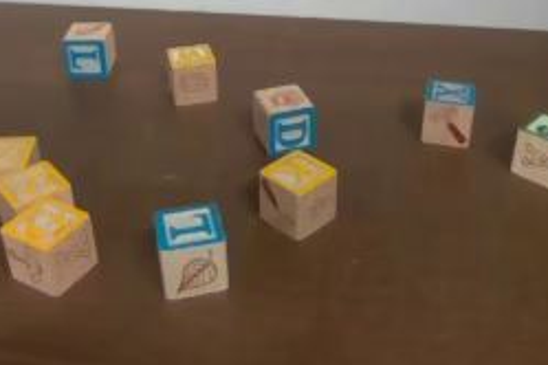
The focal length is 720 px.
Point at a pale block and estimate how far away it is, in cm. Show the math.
Pixel: (190, 227)
Opposite edges: (187, 208), (198, 293)
Span in the image = sqrt((198 - 187)**2 + (293 - 208)**2) = 86 px
True span ~ 4.0 cm
Depth = focal length * true span / span in the image = 720 * 4.0 / 86 = 33.5 cm
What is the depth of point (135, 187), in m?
0.411
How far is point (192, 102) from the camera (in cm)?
49.6
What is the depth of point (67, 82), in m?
0.523
